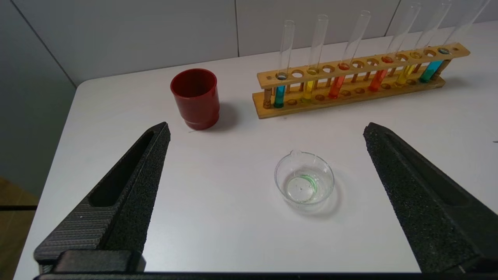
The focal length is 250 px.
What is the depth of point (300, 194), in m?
0.395
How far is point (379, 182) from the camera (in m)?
0.402
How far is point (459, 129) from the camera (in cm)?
46.0
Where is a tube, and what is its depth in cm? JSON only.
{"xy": [343, 63], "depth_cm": 44.9}
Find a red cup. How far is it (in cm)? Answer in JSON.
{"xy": [194, 90], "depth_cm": 49.4}
